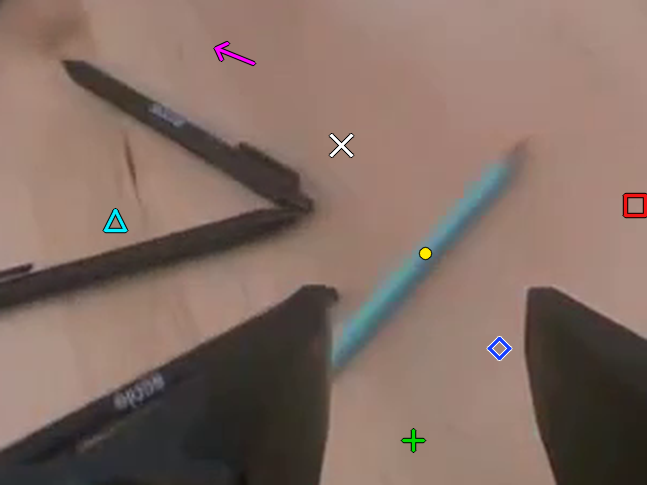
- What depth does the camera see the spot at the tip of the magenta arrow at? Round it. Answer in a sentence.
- The spot at the tip of the magenta arrow lies at roughly 0.28 m from the camera.
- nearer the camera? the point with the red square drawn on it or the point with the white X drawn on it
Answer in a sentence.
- Out of the point with the red square drawn on it and the point with the white X drawn on it, closest to the camera is the point with the red square drawn on it.
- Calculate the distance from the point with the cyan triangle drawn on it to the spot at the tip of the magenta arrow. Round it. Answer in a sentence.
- distance from the point with the cyan triangle drawn on it to the spot at the tip of the magenta arrow is roughly 0.08 m
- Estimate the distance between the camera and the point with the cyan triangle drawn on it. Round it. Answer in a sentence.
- The distance between the lens and the point with the cyan triangle drawn on it is 0.27 m.
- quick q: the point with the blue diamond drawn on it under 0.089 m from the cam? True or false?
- false
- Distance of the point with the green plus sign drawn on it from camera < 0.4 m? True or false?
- true
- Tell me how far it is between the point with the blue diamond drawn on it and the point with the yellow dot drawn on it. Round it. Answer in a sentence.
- The direct distance between the point with the blue diamond drawn on it and the point with the yellow dot drawn on it works out to 0.04 m.
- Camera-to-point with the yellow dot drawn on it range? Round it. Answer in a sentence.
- From the lens, the point with the yellow dot drawn on it is about 0.22 m away.
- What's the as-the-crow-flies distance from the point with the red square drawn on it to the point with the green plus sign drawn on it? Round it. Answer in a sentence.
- The actual distance between the point with the red square drawn on it and the point with the green plus sign drawn on it is close to 0.09 m.
